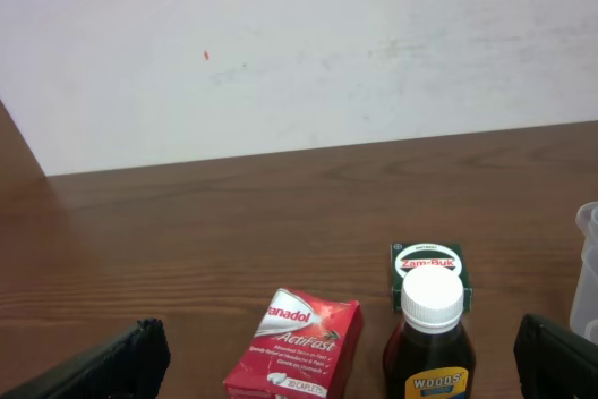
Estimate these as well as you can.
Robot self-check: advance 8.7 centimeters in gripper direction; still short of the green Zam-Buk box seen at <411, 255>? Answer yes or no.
Yes
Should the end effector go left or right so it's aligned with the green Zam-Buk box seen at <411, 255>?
Easy: right.
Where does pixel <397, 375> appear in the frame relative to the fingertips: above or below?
Pixel <397, 375> appears below the fingertips in the frame.
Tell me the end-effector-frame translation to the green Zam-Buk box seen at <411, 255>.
It's 7.1 centimeters to the right, 11.2 centimeters down and 20.4 centimeters forward in the gripper's frame.
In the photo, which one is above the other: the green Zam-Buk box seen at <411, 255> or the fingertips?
In the photo, the green Zam-Buk box seen at <411, 255> is above the fingertips.
